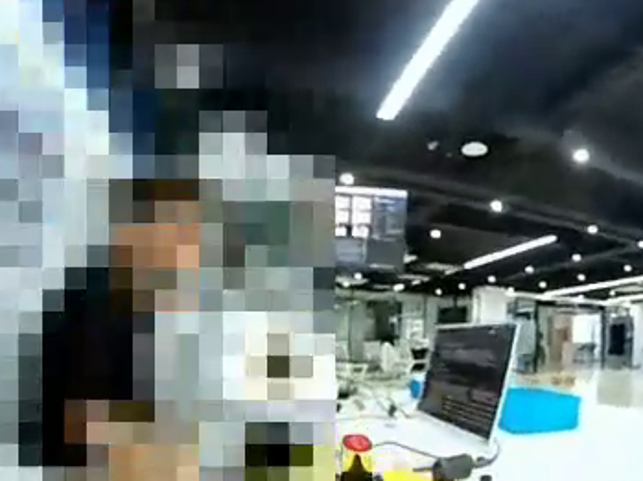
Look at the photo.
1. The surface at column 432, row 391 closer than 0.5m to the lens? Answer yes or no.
no
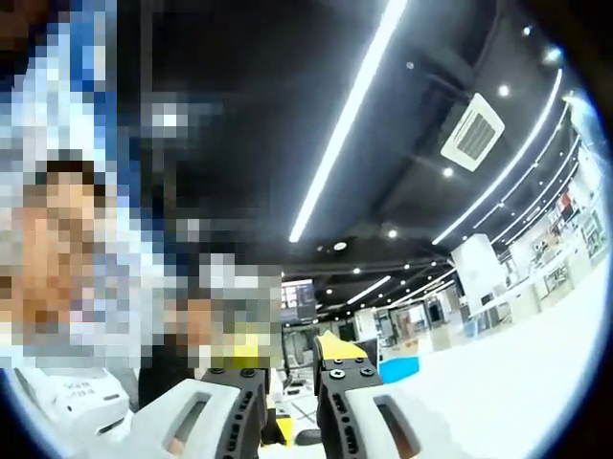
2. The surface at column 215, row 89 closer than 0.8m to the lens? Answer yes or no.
no
